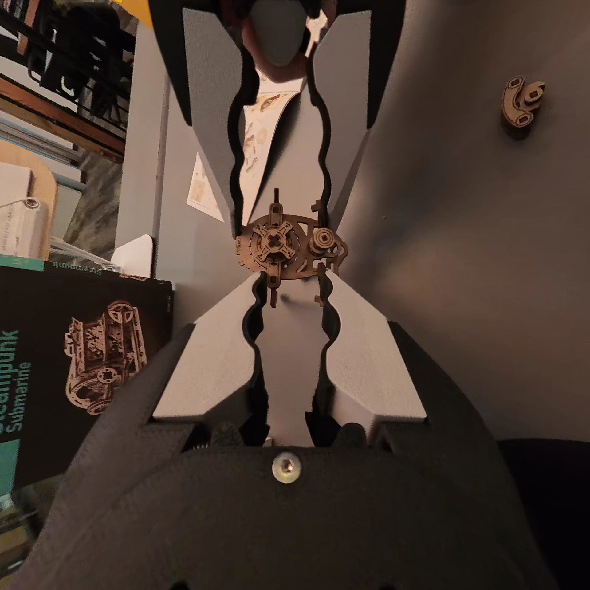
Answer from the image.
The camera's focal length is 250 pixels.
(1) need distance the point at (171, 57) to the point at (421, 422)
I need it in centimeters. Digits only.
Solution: 16.7
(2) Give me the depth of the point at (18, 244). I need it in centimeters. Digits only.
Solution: 26.7
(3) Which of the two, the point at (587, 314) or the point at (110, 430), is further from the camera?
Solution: point at (587, 314)
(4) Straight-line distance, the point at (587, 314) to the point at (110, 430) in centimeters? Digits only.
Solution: 19.9
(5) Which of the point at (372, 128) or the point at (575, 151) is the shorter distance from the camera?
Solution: point at (575, 151)
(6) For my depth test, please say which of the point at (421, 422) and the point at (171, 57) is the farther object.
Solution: point at (171, 57)
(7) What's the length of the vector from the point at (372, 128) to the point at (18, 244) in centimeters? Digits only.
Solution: 37.5
